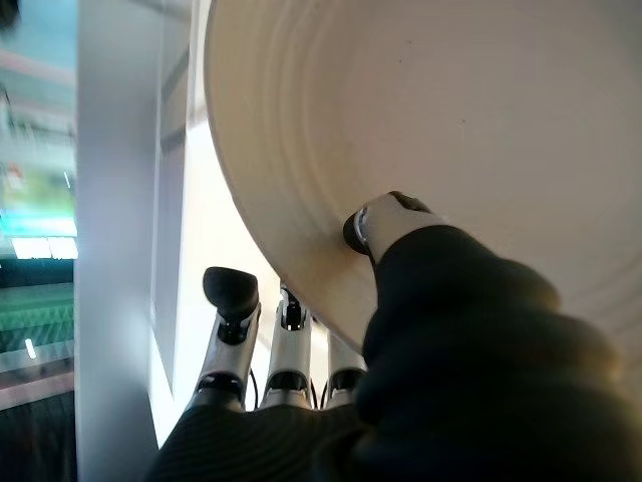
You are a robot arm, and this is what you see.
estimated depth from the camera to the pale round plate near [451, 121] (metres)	0.154
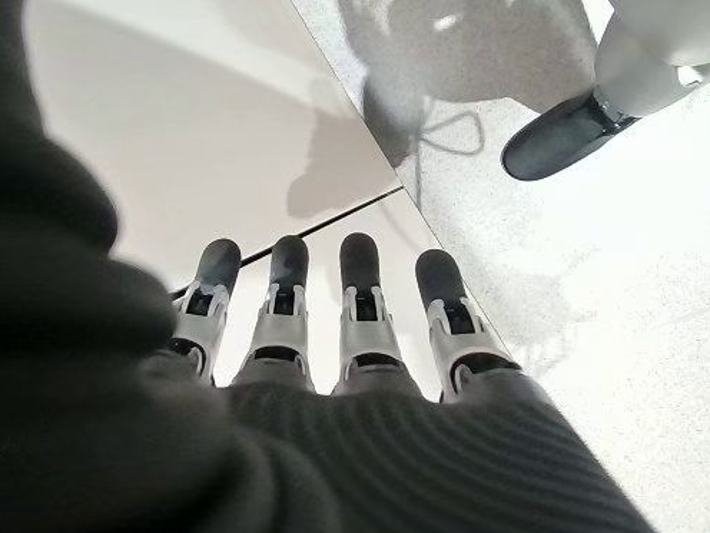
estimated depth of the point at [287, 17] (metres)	0.454
